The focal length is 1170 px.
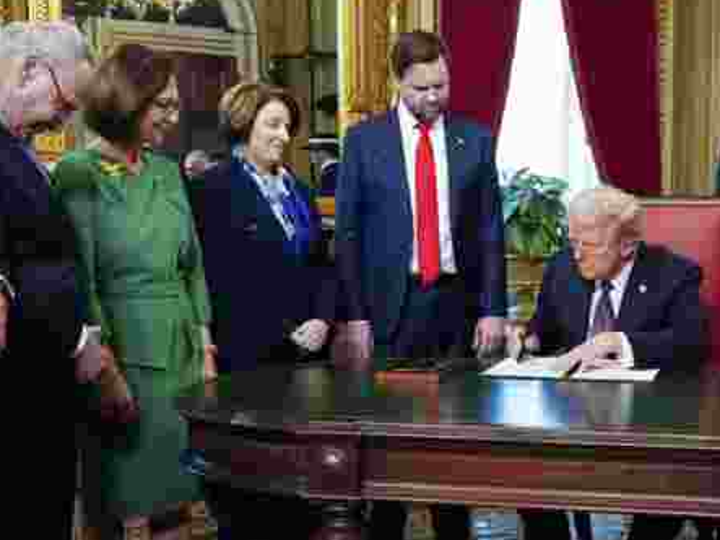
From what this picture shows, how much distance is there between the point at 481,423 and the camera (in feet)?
8.14

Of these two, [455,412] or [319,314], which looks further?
[319,314]

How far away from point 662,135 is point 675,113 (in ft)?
0.60

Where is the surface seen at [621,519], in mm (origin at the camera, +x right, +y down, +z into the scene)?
(1152, 1105, 5011)

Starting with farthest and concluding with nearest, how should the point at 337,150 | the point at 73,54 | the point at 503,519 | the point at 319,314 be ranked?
the point at 337,150, the point at 503,519, the point at 319,314, the point at 73,54

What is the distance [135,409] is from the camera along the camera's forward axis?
11.0 ft

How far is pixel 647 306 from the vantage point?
3417 millimetres

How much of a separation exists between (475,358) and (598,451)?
113cm

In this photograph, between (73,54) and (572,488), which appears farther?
(73,54)

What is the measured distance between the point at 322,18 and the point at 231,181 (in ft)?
10.8

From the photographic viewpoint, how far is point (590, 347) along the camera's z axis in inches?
128

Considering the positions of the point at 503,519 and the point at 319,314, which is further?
the point at 503,519

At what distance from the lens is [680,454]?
2.36 metres

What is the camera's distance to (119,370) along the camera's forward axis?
3.42 meters

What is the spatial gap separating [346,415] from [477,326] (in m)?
1.34

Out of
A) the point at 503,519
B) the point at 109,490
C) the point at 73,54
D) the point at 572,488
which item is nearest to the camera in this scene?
the point at 572,488

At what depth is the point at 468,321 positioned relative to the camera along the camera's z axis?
4.04 meters

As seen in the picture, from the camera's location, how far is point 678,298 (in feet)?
11.2

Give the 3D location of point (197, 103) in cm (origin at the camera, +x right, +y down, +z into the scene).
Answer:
(-105, -110, 812)

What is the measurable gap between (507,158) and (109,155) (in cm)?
419

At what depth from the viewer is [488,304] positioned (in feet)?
12.8

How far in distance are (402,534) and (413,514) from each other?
89 cm

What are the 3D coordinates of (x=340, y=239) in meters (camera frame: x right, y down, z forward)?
(-0.06, -0.10, 3.97)
